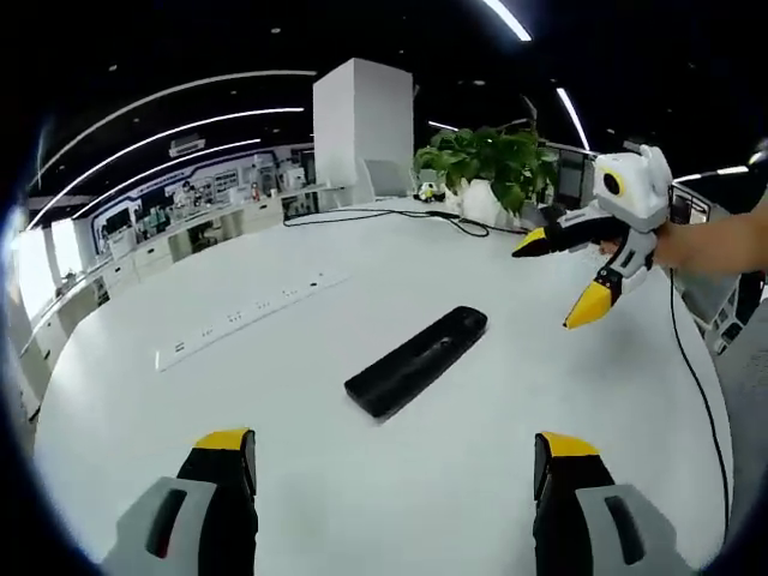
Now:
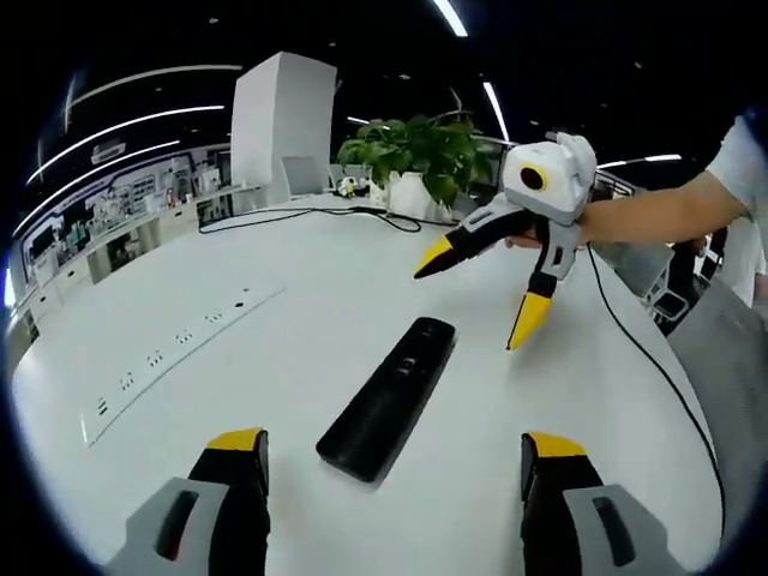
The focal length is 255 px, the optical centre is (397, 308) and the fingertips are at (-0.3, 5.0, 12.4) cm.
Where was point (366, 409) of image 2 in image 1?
[394, 365]
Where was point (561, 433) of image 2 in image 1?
[574, 434]
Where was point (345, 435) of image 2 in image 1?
[369, 378]
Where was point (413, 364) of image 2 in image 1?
[448, 343]
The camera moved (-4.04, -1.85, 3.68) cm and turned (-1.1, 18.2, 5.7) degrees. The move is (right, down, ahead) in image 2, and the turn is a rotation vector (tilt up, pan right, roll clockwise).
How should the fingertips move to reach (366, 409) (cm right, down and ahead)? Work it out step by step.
Same point in image 1: (394, 365)
Lens distortion: small
Without the rotation = (394, 365) rotated by (1.1, -18.2, -5.7) degrees = (316, 367)
Disparity in x = 316 - 366 = -50 px
Pixels from centre = 316 - 397 = -81 px
Depth = (focal length · move right - pixels from centre · move ahead) / disparity = (255 · (-4.04) - (-81) · 3.68) / (-50) = (-1030.2 - (-298.08)) / (-50) = -732.12 / (-50) = 14.6 cm
Right of the camera ≈ -1.9 cm
Down from the camera ≈ 6.2 cm
Offset = (right, down, depth) - fingertips = (-1.9, 6.2, 14.6) - (-0.3, 5.0, 12.4) = (-1.6, 1.2, 2.2) cm
Would closing now pinch that exact spot? no
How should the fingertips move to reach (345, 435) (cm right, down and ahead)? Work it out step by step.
Same point in image 1: (369, 378)
Lens distortion: too large to triangulate
Depth ≈ 13.1 cm
Right of the camera ≈ -3.0 cm
Down from the camera ≈ 7.3 cm
Offset = (right, down, depth) - fingertips = (-3.0, 7.3, 13.1) - (-0.3, 5.0, 12.4) = (-2.7, 2.3, 0.7) cm
Would closing now pinch that exact spot? no
